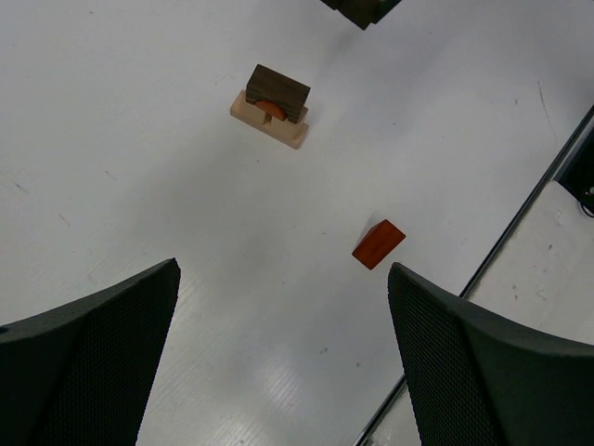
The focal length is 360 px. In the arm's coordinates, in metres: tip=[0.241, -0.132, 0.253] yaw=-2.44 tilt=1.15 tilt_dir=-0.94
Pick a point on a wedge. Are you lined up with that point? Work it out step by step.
Wedge: at (378, 243)
Where the gripper would land, going straight down: (256, 302)
Gap right in the picture: about 0.131 m
Gap up in the picture: about 0.064 m
Picture right, in the arm's axes = (cos(yaw), sin(yaw)) = (cos(-2.44), sin(-2.44)) = (-0.764, -0.645)
Picture up, in the arm's axes = (-sin(yaw), cos(yaw)) = (0.645, -0.764)
Move = gap right * picture right + gap up * picture up = 0.131 * (-0.764, -0.645) + 0.064 * (0.645, -0.764) = (-0.059, -0.133) m
New position = tip + move = (0.241, -0.132) + (-0.059, -0.133) = (0.182, -0.265) m
Distance to move = sqrt((-0.059)^2 + (-0.133)^2) = 0.145 m
Lined up (within 0.02 m)? 0.145 >= 0.02, so no
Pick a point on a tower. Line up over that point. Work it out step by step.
Tower: at (271, 104)
Where the gripper would land, going straight down: (256, 302)
Gap right in the picture: about 0.005 m
Gap up in the picture: about 0.195 m
Picture right, in the arm's axes = (cos(yaw), sin(yaw)) = (cos(-2.44), sin(-2.44)) = (-0.764, -0.645)
Picture up, in the arm's axes = (-sin(yaw), cos(yaw)) = (0.645, -0.764)
Move = gap right * picture right + gap up * picture up = 0.005 * (-0.764, -0.645) + 0.195 * (0.645, -0.764) = (0.122, -0.152) m
New position = tip + move = (0.241, -0.132) + (0.122, -0.152) = (0.363, -0.284) m
Distance to move = sqrt(0.122^2 + (-0.152)^2) = 0.195 m
Lined up before moving (within 0.02 m)? 0.195 >= 0.02, so no
